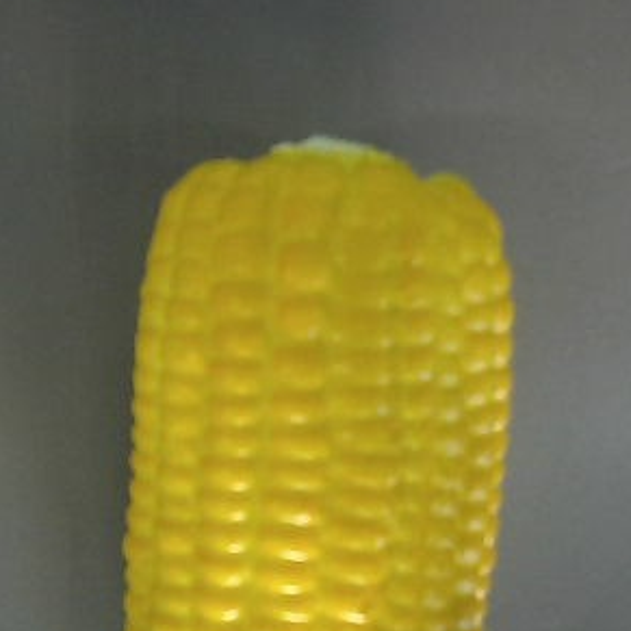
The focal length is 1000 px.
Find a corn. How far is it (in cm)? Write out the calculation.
Location: (326, 328)
Opposite edges: (128, 514), (496, 533)
Size in the image = sqrt((496 - 128)^2 + (533 - 514)^2) = 368 px
Real size ≈ 4.9 cm
Distance = focal length * real size / size in the image = 1000 * 4.9 / 368 = 13.3 cm
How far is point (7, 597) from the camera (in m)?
0.17
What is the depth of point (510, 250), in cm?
16.5
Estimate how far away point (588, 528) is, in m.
0.17
